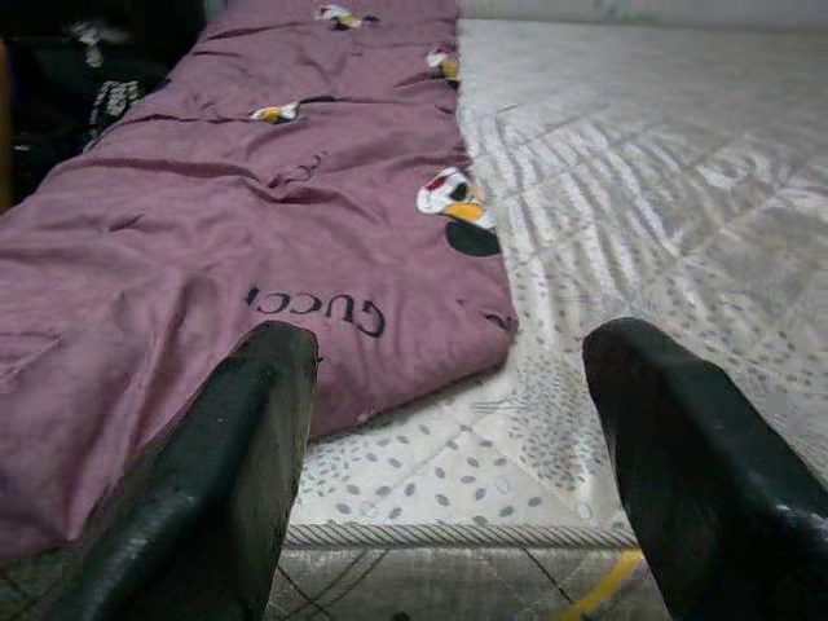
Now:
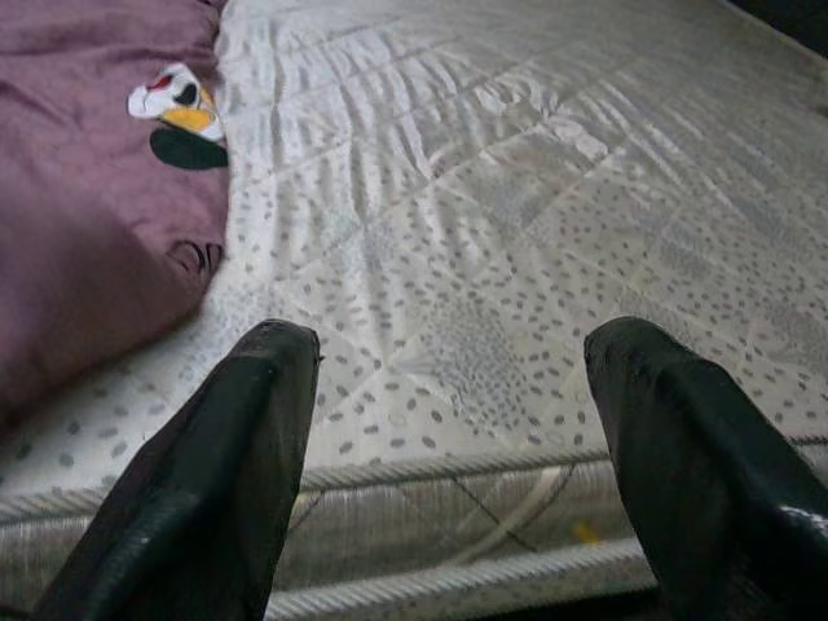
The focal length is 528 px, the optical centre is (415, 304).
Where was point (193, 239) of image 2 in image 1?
[499, 316]
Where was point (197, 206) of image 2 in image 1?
[493, 287]
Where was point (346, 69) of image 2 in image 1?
[571, 158]
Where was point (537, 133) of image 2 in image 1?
[775, 207]
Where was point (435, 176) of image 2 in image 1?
[682, 254]
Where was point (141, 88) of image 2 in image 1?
[423, 189]
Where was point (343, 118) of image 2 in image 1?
[582, 203]
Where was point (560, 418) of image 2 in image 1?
out of view
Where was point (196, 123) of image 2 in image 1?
[469, 215]
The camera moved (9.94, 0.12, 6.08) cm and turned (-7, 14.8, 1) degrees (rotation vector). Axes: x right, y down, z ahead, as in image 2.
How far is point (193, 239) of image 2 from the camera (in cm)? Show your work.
Match in image 1: (499, 316)
Lens distortion: small
Corrected for the turn = (499, 316) rotated by (7, -14.8, -1) degrees = (361, 251)
Disparity in x = 361 − 193 = 168 px
Pixels from centre = 361 − 415 = -54 px
Depth = (focal length × move right − pixels from centre × move ahead) / disparity = (528 × 9.94 − (-54) × 6.08) / 168 = (5248.32 − (-328.32)) / 168 = 5576.64 / 168 = 33.2 cm
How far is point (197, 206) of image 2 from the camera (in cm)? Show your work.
Match in image 1: (493, 287)
Lens distortion: small
Corrected for the turn = (493, 287) rotated by (7, -14.8, -1) degrees = (355, 222)
Disparity in x = 355 − 197 = 158 px
Pixels from centre = 355 − 415 = -60 px
Depth = (focal length × move right − pixels from centre × move ahead) / disparity = (528 × 9.94 − (-60) × 6.08) / 158 = (5248.32 − (-364.8)) / 158 = 5613.12 / 158 = 35.5 cm
